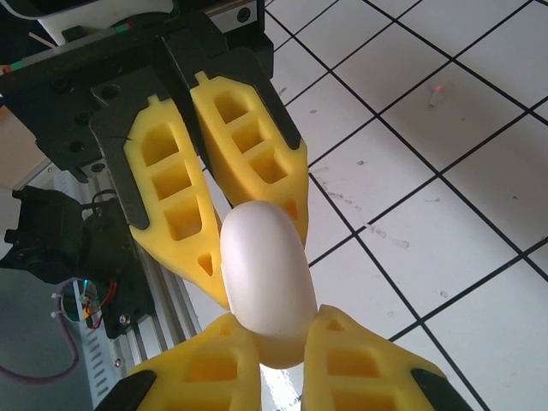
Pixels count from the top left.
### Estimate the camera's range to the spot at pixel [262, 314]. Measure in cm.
Estimated at 8 cm.

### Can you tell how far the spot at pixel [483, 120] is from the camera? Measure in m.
0.33 m.

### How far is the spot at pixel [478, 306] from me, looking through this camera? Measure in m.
Estimated at 0.28 m.

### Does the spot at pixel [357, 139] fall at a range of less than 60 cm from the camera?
yes

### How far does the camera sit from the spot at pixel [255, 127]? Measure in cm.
About 11 cm from the camera.

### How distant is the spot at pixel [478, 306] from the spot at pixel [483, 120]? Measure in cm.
Around 18 cm, point to point.

